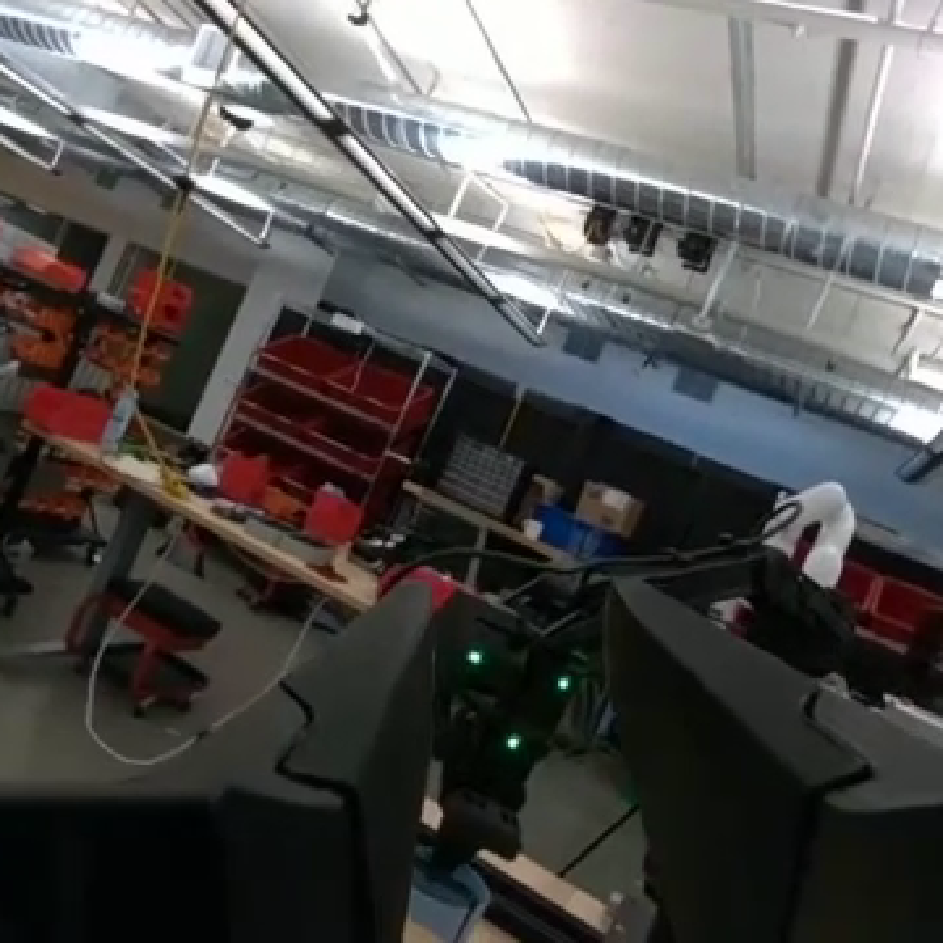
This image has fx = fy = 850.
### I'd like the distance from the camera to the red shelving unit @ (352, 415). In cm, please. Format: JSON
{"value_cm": 482.2}

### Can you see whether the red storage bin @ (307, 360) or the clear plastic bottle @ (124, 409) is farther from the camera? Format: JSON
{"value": "red storage bin"}

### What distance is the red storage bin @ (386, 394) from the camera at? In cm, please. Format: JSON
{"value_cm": 486.4}

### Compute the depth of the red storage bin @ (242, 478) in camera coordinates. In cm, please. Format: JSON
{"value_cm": 302.0}

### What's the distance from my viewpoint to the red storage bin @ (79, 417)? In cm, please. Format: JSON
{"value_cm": 287.5}

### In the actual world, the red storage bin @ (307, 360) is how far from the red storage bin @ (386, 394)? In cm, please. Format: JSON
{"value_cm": 57.2}

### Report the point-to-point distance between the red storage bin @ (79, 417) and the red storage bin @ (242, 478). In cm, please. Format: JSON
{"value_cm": 57.6}

